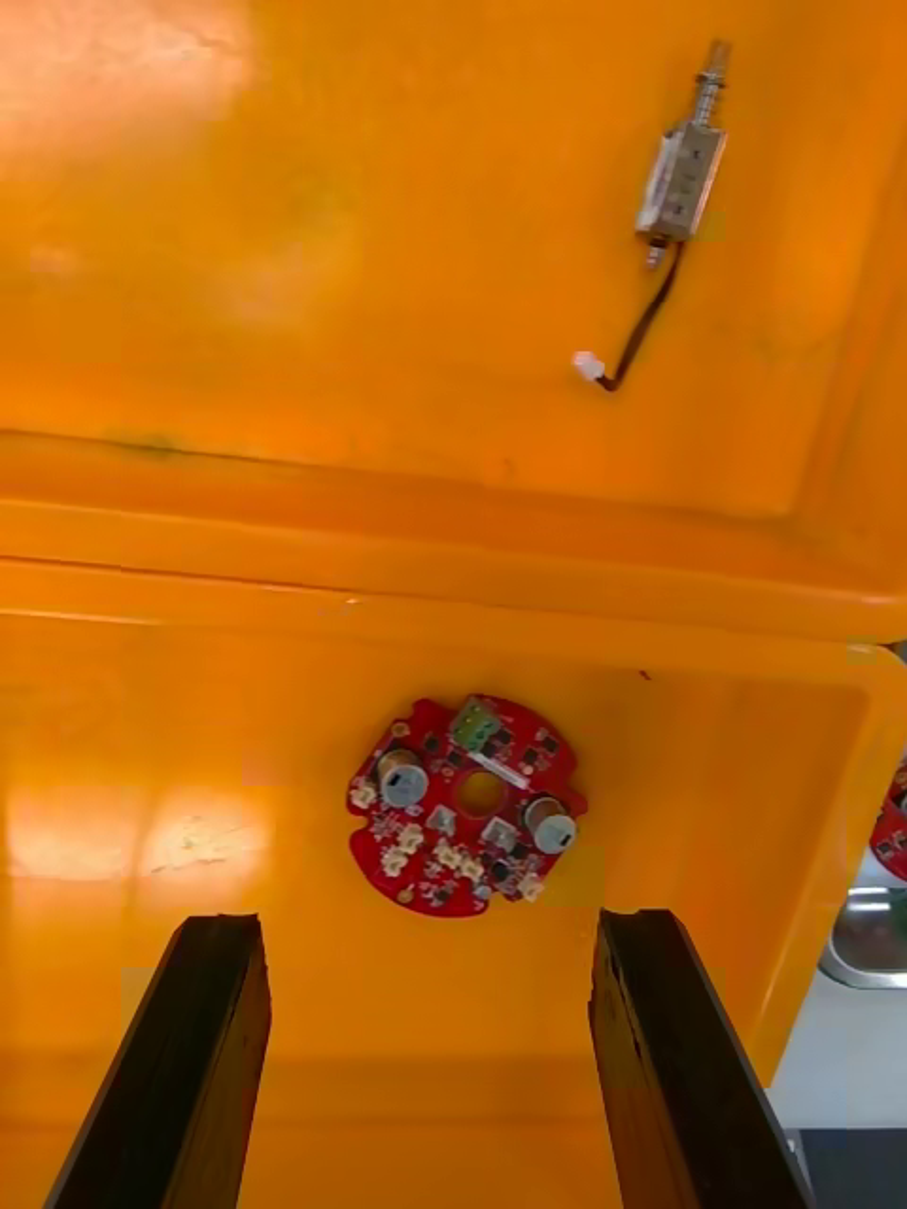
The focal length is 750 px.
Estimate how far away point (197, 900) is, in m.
0.298
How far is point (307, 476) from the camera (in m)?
0.244
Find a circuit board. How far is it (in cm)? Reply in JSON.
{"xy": [420, 834], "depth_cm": 27.8}
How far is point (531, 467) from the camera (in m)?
0.255
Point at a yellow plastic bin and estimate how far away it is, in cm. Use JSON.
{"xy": [140, 758], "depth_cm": 27.4}
